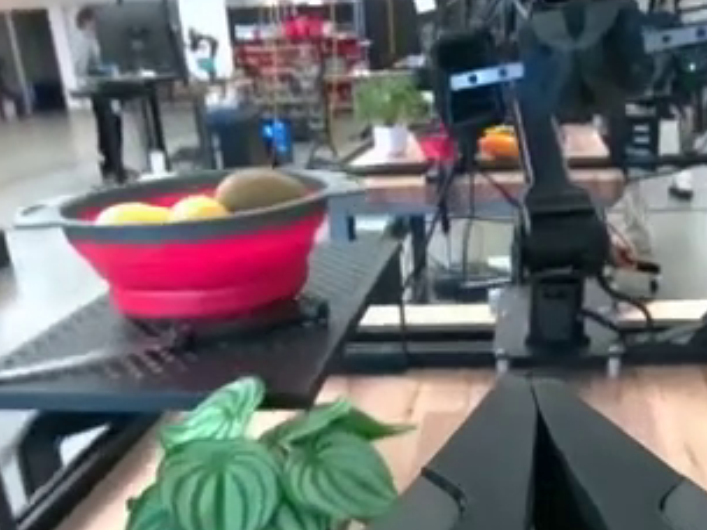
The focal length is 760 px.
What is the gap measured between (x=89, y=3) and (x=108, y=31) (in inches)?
9.80

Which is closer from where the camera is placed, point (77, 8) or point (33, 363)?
point (33, 363)

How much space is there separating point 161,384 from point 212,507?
0.118m

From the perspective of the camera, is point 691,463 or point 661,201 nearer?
point 691,463

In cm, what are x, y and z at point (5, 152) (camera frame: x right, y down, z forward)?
(-215.2, -69.9, 511.0)

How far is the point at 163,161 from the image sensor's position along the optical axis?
4.898m

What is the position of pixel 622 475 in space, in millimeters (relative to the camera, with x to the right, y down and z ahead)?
(27, 21, 72)

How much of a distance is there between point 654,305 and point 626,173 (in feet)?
3.147

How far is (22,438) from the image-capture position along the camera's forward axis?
62.8 centimetres

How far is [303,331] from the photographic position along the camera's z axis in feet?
1.652

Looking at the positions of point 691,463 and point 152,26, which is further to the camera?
point 152,26

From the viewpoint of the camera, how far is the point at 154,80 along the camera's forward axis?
4.833 m

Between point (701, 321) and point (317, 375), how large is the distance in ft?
1.414

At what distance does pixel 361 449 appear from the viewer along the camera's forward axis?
1.259 ft

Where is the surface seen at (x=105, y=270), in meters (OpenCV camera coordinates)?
(-0.160, 0.005, 0.522)

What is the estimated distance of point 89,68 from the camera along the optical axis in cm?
486.2

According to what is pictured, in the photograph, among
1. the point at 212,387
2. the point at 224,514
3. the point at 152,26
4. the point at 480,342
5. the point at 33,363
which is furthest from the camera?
the point at 152,26

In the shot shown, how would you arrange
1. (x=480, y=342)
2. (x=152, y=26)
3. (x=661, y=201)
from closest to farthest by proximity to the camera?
(x=480, y=342) < (x=661, y=201) < (x=152, y=26)

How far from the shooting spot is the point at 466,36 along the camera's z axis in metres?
0.478

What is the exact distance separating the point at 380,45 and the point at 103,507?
4.202 m

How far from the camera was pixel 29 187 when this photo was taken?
16.030 feet

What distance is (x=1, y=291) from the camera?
14.165 ft

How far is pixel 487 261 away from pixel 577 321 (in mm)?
2079
